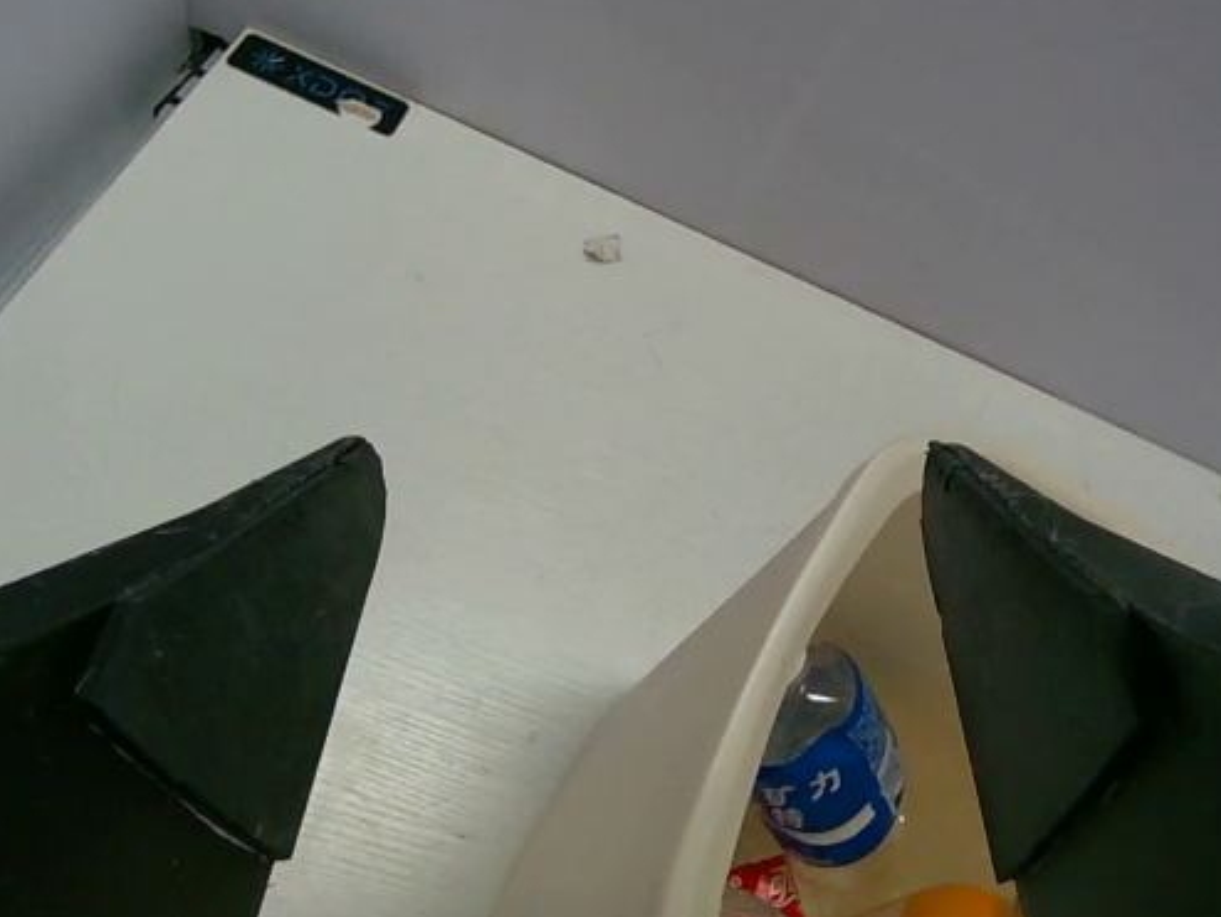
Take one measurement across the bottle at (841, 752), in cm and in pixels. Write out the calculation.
Real size ≈ 7.7 cm
Endpoints: (806, 860), (866, 679)
Apparent size = √((866 − 806)² + (860 − 679)²) = 191 px
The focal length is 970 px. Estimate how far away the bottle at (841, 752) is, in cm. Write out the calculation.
Depth = focal length × real size / apparent size = 970 × 7.7 / 191 = 39.1 cm
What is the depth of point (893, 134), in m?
0.58
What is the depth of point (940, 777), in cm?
41.8
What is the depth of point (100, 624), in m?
0.08
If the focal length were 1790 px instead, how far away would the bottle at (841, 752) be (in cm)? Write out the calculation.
Depth = focal length × real size / apparent size = 1790 × 7.7 / 191 = 72.2 cm
